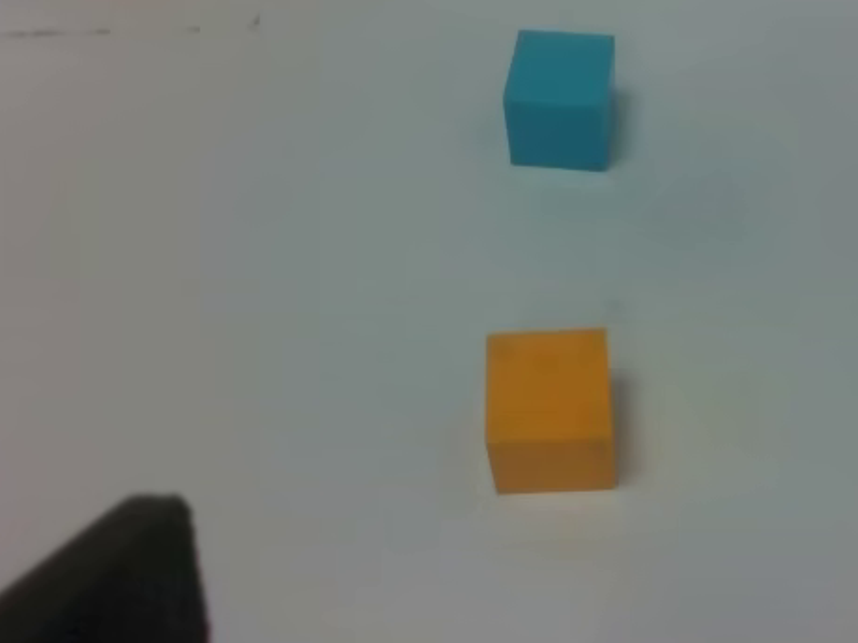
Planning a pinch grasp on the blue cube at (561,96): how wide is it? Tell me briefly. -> Around 4.3 centimeters, I'd say.
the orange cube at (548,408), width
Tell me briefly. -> About 4.0 centimeters, judging by the image.
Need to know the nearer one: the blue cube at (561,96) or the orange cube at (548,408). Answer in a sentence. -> It looks like the orange cube is nearer.
